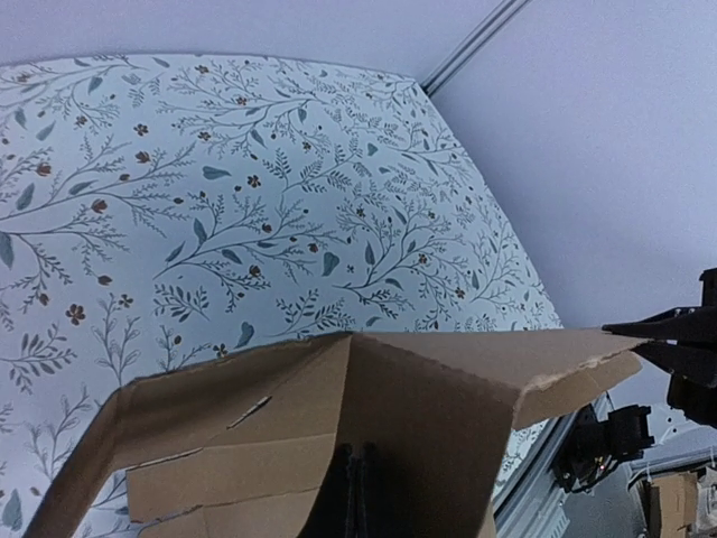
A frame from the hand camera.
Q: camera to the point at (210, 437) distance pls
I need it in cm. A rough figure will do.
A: The point at (210, 437) sits about 23 centimeters away.
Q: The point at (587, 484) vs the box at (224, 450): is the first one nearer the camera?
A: No.
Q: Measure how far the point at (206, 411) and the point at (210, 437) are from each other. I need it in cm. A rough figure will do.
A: Roughly 2 centimeters in a straight line.
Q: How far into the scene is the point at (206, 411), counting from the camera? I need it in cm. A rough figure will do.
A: The depth is 23 centimeters.
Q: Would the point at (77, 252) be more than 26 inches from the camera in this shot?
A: No.
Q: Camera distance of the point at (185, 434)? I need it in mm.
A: About 221 millimeters from the camera.
